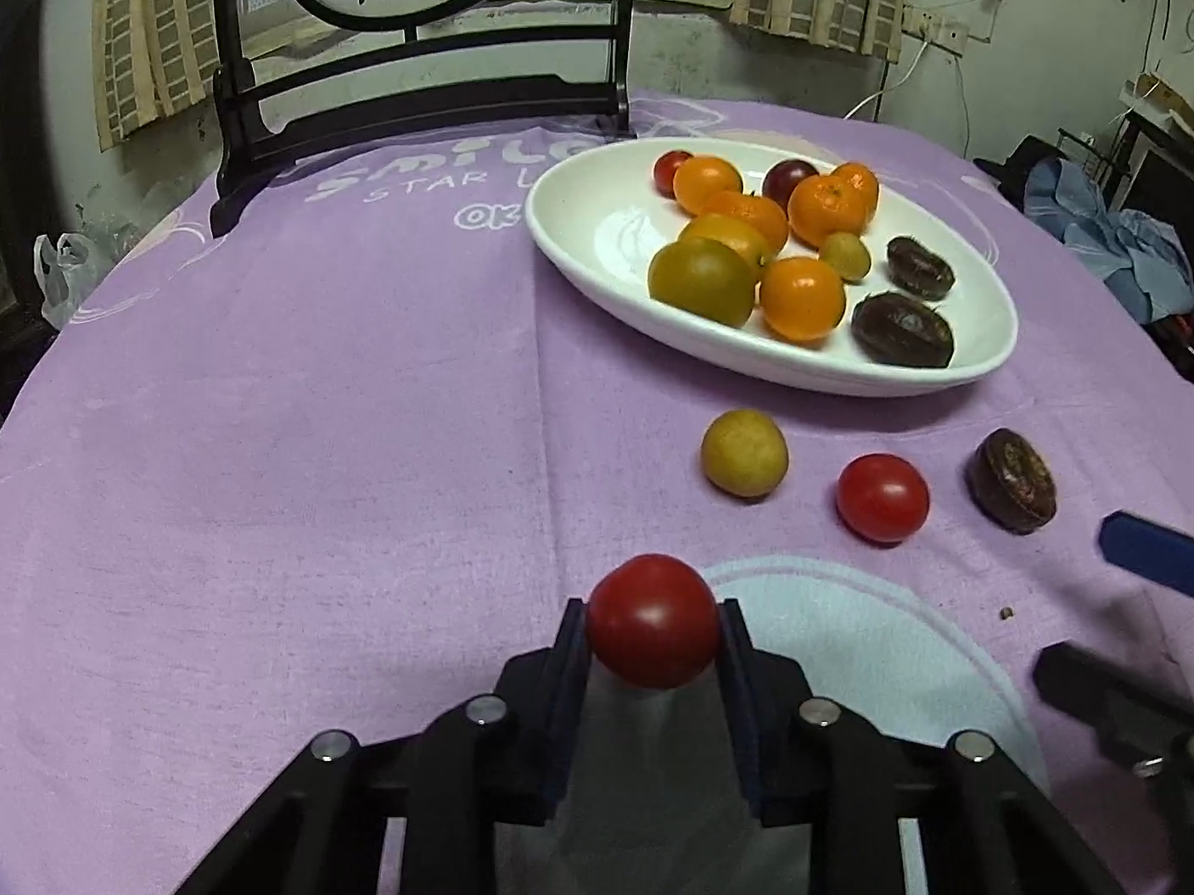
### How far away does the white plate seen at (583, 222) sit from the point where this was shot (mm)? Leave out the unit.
244

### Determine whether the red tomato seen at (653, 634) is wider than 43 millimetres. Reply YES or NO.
NO

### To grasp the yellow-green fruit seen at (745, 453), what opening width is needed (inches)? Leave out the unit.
1

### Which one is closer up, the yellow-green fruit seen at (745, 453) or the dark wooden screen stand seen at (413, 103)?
yellow-green fruit

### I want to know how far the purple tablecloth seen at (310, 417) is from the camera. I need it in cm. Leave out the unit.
17

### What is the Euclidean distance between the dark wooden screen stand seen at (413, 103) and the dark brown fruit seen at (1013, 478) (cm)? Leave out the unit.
48

